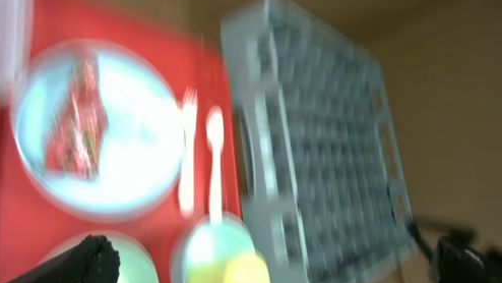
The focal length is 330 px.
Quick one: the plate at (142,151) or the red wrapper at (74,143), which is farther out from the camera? The plate, by depth.
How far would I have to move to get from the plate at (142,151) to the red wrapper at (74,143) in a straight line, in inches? 3.1 in or so.
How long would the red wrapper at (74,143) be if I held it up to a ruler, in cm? Roughly 13.4 cm.
